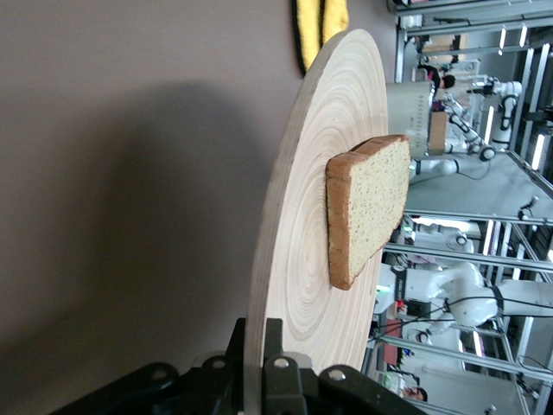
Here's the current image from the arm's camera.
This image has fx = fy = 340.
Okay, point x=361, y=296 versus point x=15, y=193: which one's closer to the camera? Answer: Point x=15, y=193.
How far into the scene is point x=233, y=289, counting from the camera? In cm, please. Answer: Approx. 33.6 centimetres.
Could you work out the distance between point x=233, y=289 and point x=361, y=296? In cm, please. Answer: Approx. 12.9 centimetres.
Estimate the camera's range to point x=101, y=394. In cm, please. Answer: Approx. 9.9 centimetres.
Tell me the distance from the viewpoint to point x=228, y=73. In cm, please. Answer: Approx. 29.8 centimetres.
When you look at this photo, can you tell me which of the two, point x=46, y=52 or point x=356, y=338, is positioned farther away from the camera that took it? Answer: Point x=356, y=338.
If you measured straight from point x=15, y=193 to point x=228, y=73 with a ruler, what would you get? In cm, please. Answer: Approx. 20.3 centimetres.
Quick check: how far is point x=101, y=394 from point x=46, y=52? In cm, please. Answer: Approx. 15.2 centimetres.
